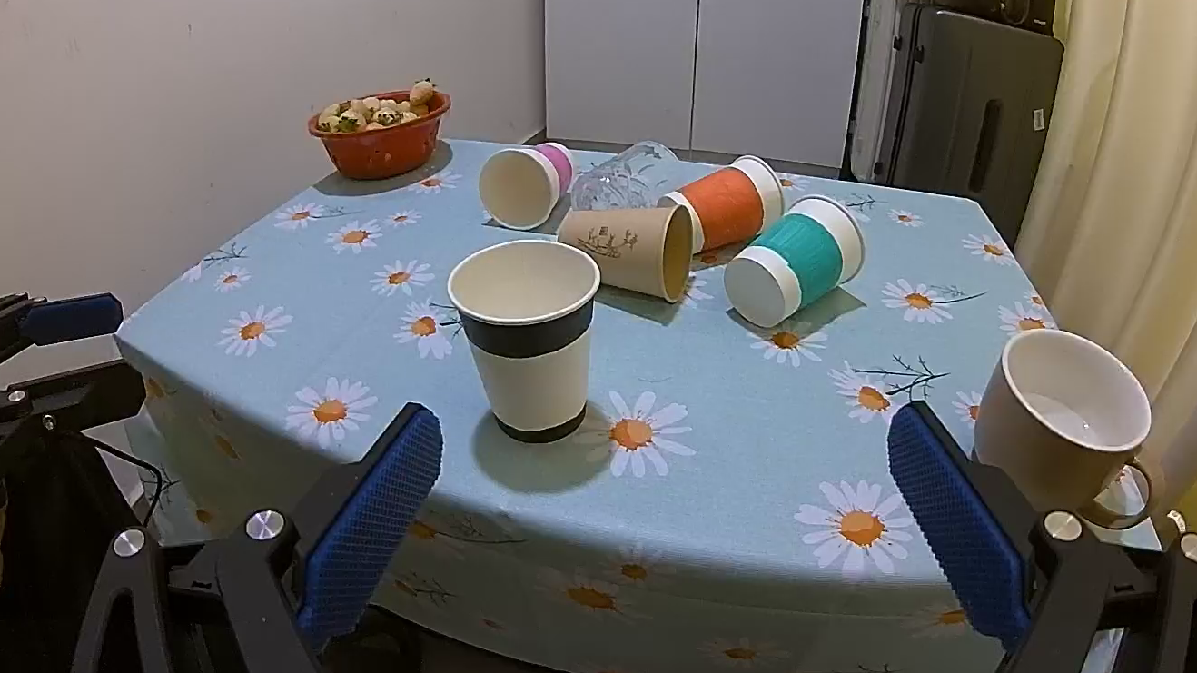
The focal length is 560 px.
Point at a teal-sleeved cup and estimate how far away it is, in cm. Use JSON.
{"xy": [811, 249], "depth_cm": 37.6}
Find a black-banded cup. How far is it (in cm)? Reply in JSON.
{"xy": [523, 294], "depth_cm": 28.7}
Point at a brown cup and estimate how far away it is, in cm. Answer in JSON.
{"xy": [639, 249], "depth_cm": 38.0}
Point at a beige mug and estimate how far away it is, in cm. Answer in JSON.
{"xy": [1043, 441], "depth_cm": 20.7}
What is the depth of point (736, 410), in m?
0.317
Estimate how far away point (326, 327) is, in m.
0.359
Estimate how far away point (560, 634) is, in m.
0.308
